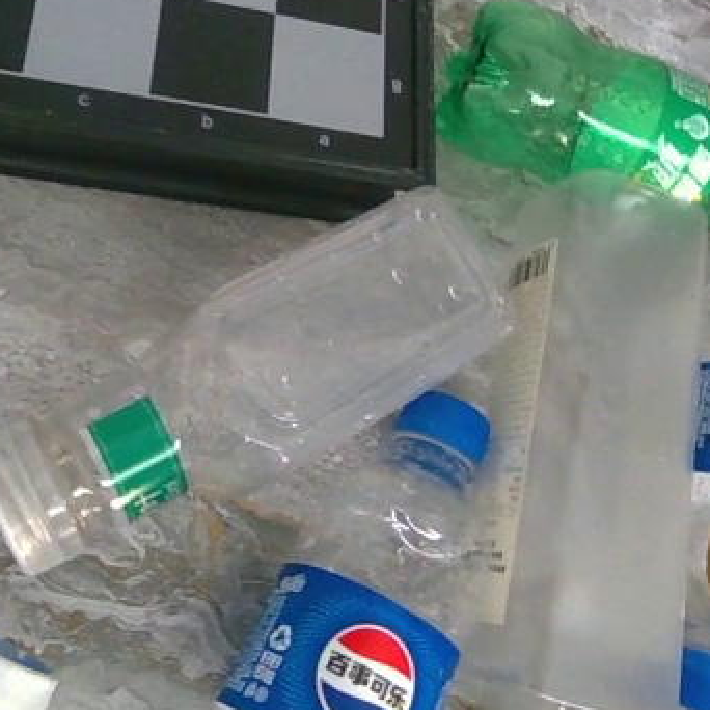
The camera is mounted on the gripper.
Prompt: If you kept only the pixel columns with index below width / 2, would the green bottle at (547,100) still be visible?
A) yes
B) no
Response: B)

Prompt: Which side edge of the image does the Pepsi bottle at (351,650) fail to be nearer to than the green bottle at (547,100), left or right?
A) right
B) left
Response: A)

Prompt: Once the picture is rotated 180 degrees, which would have the smaller top-origin y pixel value, the green bottle at (547,100) or the Pepsi bottle at (351,650)?
A) the Pepsi bottle
B) the green bottle
Response: A)

